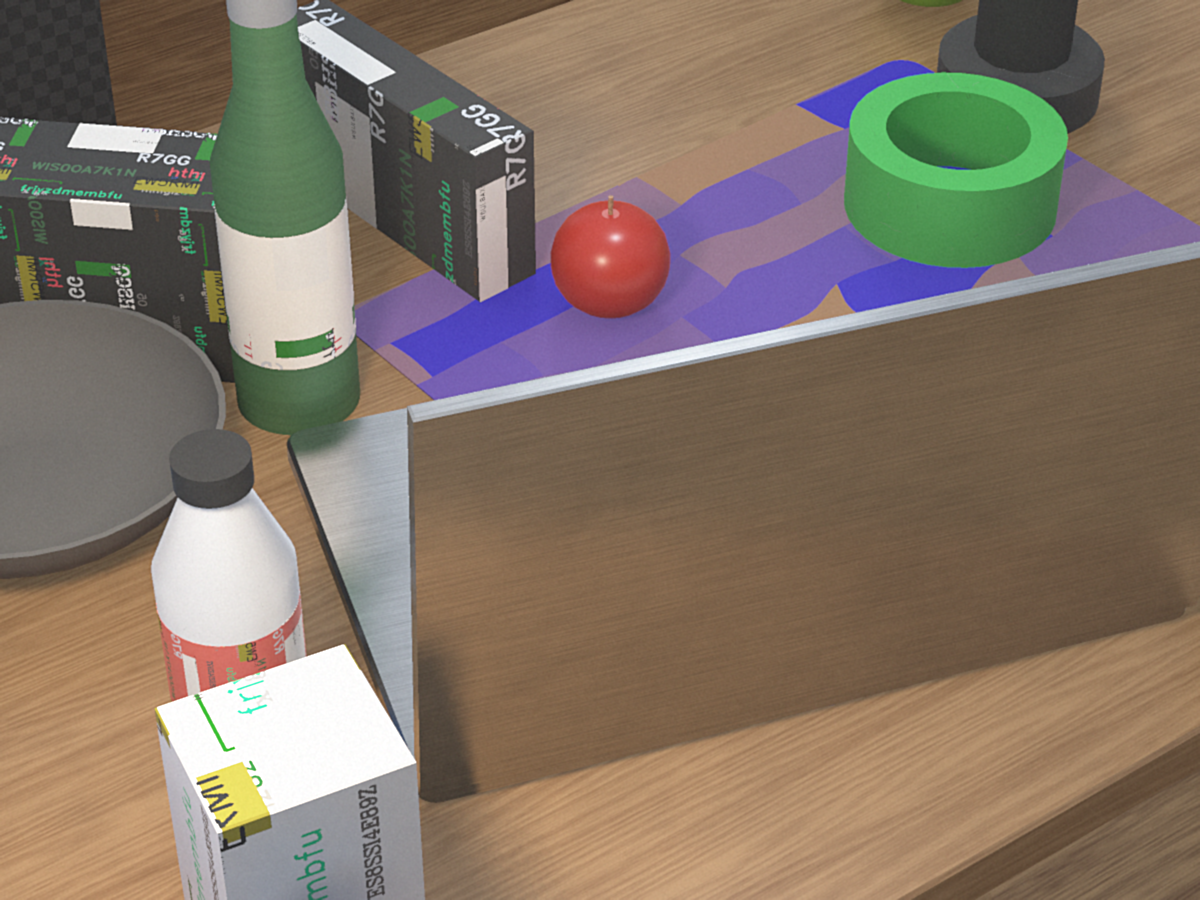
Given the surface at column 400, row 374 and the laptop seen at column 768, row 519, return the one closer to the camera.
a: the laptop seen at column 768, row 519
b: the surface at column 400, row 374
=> a
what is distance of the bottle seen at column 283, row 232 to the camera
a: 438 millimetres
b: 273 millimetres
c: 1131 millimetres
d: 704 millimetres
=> c
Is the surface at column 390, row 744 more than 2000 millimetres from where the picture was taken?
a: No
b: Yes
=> a
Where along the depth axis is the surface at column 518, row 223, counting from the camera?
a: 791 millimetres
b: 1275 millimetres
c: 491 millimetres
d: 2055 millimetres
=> b
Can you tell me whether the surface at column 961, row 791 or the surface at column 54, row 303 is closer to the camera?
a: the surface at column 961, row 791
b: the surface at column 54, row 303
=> a
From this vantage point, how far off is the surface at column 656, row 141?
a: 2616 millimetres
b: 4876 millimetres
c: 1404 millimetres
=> c
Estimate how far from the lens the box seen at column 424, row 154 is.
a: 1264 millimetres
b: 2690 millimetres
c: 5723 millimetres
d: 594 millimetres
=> a
